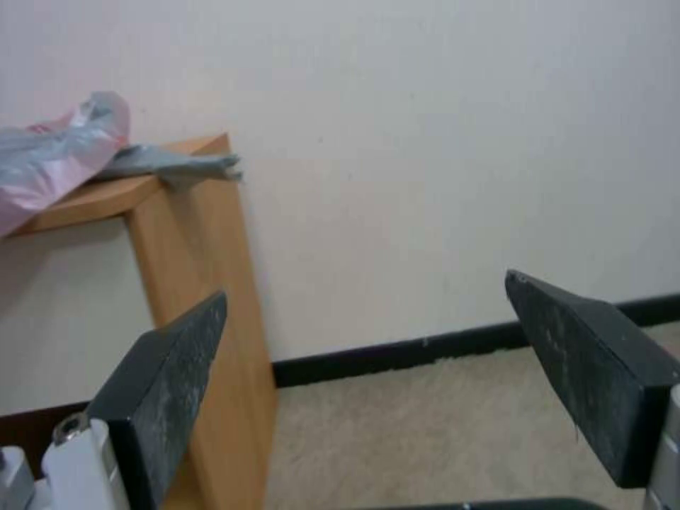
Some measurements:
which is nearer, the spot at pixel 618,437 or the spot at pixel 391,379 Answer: the spot at pixel 618,437
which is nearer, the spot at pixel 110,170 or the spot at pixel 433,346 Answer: the spot at pixel 110,170
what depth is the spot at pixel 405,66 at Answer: roughly 65.4 cm
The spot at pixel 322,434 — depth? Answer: roughly 71.4 cm
